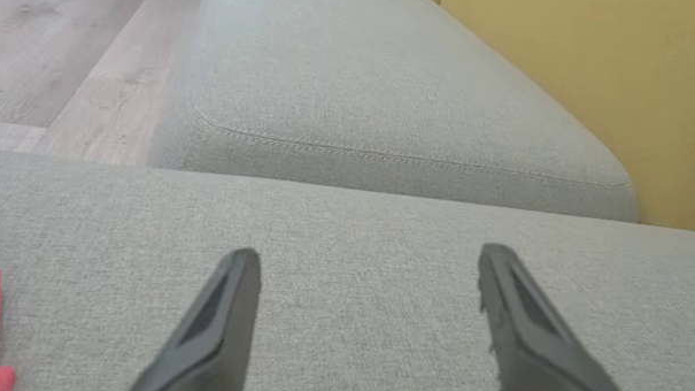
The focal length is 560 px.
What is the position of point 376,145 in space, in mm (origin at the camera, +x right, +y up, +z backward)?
(30, 51, -575)

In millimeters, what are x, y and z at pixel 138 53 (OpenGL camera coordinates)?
(-599, 408, -1647)

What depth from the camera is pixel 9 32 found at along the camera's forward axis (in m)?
1.554

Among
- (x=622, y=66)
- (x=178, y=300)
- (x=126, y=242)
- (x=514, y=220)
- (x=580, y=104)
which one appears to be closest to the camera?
(x=178, y=300)

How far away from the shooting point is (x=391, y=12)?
104.5 cm

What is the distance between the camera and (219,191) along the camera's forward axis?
1.221 feet

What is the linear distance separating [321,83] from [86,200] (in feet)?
1.134

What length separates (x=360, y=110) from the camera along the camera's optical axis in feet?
1.965

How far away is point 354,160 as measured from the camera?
1.850 feet

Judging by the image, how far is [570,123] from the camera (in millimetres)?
746

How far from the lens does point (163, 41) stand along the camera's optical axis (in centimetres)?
179.3

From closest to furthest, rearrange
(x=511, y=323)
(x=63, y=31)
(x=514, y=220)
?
1. (x=511, y=323)
2. (x=514, y=220)
3. (x=63, y=31)

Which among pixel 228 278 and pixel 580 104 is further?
pixel 580 104

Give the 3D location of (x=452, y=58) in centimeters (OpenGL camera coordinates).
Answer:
(15.4, 20.2, -82.9)

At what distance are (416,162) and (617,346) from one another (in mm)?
322

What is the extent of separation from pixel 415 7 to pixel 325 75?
2.100ft

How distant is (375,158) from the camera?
0.570 meters

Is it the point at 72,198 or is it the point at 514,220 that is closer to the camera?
the point at 72,198

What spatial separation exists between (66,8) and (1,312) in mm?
1901

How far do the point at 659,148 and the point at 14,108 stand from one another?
119.8 centimetres

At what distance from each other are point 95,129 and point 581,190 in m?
0.975

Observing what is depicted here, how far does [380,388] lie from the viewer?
232 millimetres

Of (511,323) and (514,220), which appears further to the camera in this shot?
(514,220)
